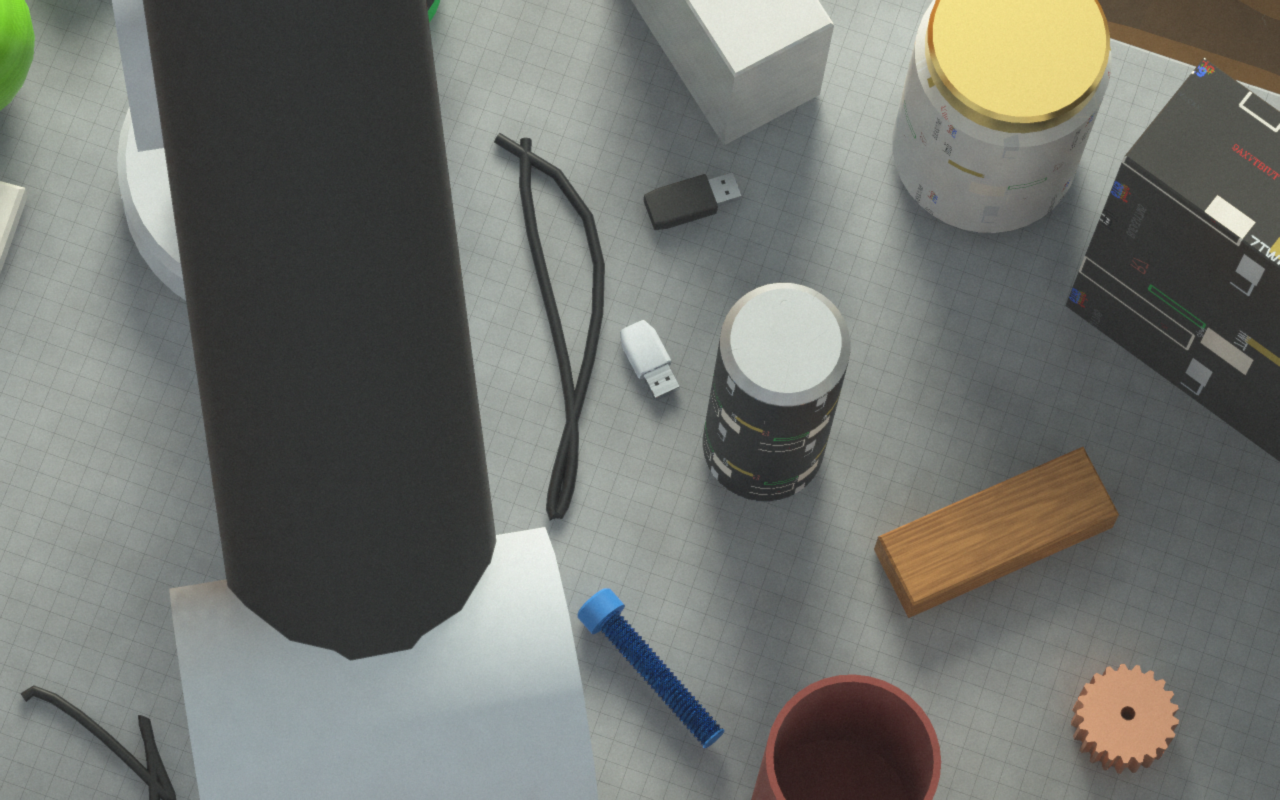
How far off is the bolt seen at (648, 664) from whoever took this picture?
1) 174 cm
2) 78 cm
3) 117 cm
Answer:
1
Which has the larger distance to the camera, the point at (245, 237) or the point at (942, 396)?
1) the point at (245, 237)
2) the point at (942, 396)
Answer:
2
the depth at the point at (1155, 256)?
1) 82 cm
2) 172 cm
Answer:
2
